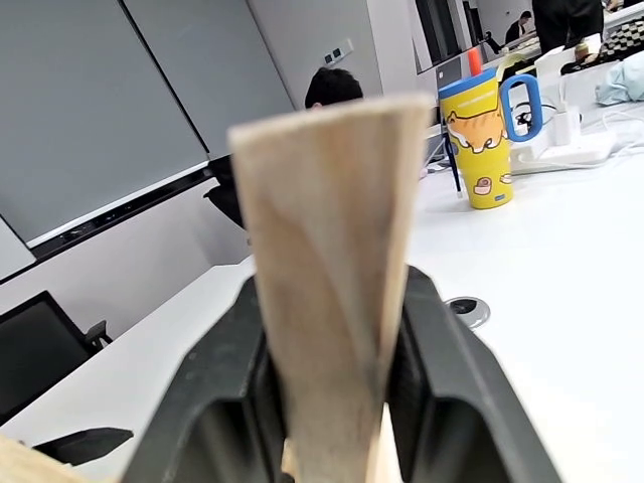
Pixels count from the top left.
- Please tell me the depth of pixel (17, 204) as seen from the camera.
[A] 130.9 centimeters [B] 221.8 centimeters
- A
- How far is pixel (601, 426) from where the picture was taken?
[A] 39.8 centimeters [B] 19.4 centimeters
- B
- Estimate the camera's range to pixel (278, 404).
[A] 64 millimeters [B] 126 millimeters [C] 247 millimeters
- A
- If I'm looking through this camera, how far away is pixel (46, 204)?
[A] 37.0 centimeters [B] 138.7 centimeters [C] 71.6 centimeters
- B
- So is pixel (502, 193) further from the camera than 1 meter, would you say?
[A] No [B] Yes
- A
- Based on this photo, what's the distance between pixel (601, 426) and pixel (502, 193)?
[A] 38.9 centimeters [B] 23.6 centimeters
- A
